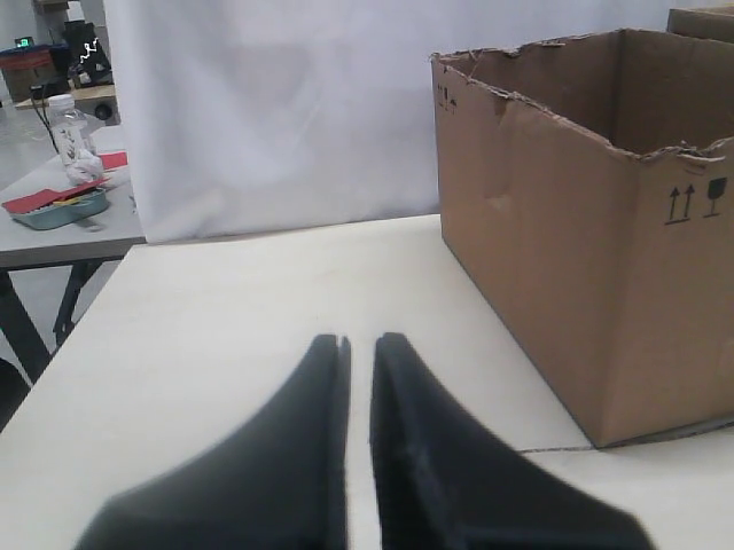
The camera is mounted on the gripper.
Determine the distance from the spot at pixel (x=193, y=163) to the spot at pixel (x=192, y=409). Use millimetres. Answer: 310 millimeters
Farther one, the spot at pixel (x=37, y=439) or the spot at pixel (x=20, y=127)? Answer: the spot at pixel (x=20, y=127)
what's the real distance the spot at pixel (x=37, y=439) to the spot at pixel (x=405, y=146)
Use millimetres. Answer: 453 millimeters
Find the depth of the spot at pixel (x=210, y=374). Use millimetres. Answer: 457 millimeters
What depth does the camera see the spot at pixel (x=193, y=163) at (millimetres)? Answer: 635 millimeters
How far does the spot at pixel (x=142, y=218) lie from the point of view of this shot (millimetres)? Answer: 651 millimeters
Of the spot at pixel (x=405, y=146) and the spot at pixel (x=192, y=409), which sits deeper in the scene? Answer: the spot at pixel (x=405, y=146)
Straight-line distance, the spot at pixel (x=20, y=127) to the spot at pixel (x=210, y=374) (millimetres)? Answer: 3762 millimeters
